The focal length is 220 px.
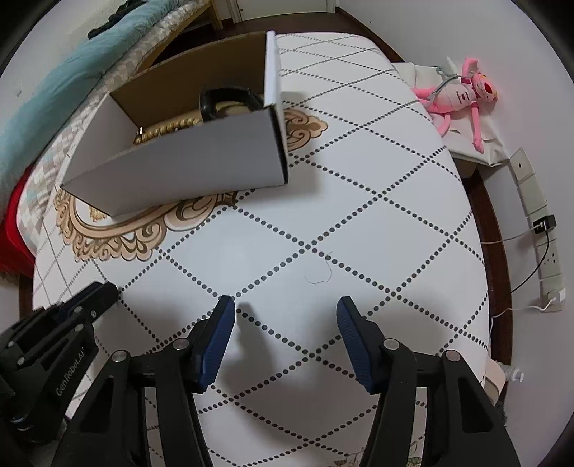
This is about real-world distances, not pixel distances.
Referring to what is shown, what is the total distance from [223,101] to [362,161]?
148 millimetres

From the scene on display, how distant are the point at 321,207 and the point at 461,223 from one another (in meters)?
0.11

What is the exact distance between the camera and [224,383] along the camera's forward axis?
119 mm

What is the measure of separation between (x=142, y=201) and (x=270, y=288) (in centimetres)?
12.4

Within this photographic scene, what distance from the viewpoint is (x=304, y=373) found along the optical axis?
0.12 metres

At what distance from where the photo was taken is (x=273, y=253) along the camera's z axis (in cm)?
13.9

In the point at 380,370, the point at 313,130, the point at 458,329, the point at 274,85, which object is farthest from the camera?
the point at 313,130

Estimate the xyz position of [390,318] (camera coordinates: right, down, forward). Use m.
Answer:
(0.064, 0.046, 0.120)

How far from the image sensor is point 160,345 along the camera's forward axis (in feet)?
0.42

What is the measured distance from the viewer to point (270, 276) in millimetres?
135

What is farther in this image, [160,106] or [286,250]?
[160,106]

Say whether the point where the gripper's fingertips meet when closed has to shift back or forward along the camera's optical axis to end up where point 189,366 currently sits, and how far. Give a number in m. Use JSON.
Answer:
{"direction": "back", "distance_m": 0.066}

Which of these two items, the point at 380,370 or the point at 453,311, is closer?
the point at 380,370

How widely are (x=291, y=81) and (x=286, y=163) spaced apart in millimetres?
136

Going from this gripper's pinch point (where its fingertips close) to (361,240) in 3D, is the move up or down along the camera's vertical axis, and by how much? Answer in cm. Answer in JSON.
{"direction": "up", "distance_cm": 3.9}

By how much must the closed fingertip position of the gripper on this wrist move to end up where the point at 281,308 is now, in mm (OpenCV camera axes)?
(-3, 2, 0)

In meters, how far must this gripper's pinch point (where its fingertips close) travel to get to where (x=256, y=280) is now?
0.02

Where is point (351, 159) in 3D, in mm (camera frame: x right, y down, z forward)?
(49, -63, 151)

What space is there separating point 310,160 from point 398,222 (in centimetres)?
7.7

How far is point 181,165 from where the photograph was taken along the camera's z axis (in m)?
0.12

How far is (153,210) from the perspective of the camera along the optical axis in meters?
0.16

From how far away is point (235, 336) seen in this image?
12.7 cm

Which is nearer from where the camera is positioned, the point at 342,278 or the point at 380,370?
the point at 380,370

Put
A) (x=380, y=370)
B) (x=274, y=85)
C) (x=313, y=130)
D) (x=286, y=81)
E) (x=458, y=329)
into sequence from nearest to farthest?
(x=380, y=370) < (x=274, y=85) < (x=458, y=329) < (x=313, y=130) < (x=286, y=81)

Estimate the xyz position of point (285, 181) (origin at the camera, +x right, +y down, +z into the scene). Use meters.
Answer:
(0.000, -0.043, 0.147)

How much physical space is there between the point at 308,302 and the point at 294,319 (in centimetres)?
1.4

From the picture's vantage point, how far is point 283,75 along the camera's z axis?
19.1 centimetres
